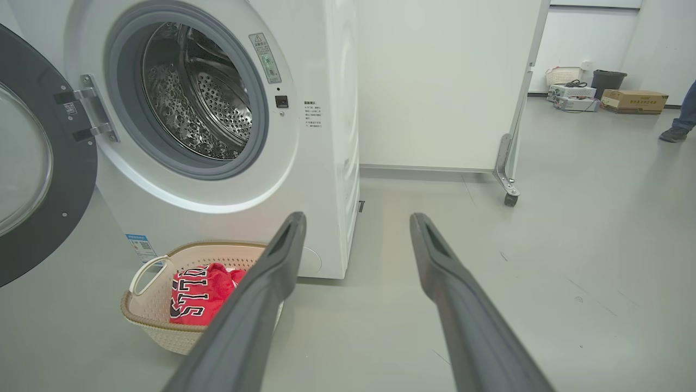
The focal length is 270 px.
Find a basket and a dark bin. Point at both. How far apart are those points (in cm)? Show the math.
Basket: at (561, 75), depth ≈ 272.3 cm
Dark bin: at (607, 79), depth ≈ 242.2 cm
Difference across the image ≈ 29.2 cm
Depth difference = 272.3 - 242.2 = 30.1 cm
Total distance = √(difference across the image² + depth difference²) = √(29.2² + 30.1²) = 41.9 cm
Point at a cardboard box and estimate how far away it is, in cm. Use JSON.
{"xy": [622, 101], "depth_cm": 222.0}
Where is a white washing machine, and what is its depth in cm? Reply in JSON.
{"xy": [209, 82], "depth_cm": 84.5}
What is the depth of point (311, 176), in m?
0.543
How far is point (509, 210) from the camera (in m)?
1.014
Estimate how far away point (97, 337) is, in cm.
60.7
